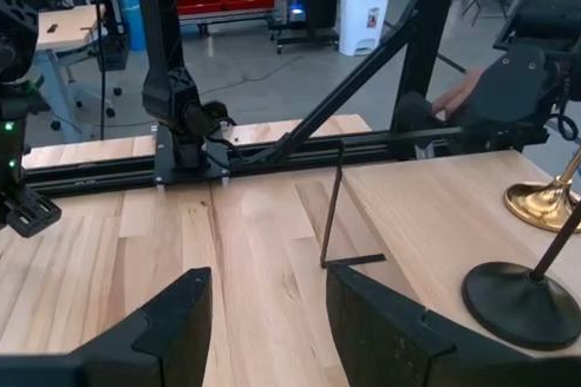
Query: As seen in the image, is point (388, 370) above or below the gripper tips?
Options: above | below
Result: below
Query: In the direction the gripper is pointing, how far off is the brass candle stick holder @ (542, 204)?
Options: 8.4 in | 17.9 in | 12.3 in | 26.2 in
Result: 8.4 in
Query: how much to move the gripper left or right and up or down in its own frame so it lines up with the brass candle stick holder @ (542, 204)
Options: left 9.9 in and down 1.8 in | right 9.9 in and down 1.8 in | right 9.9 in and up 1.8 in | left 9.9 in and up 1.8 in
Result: right 9.9 in and down 1.8 in
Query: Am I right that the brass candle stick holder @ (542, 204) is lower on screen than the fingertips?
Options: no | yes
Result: no
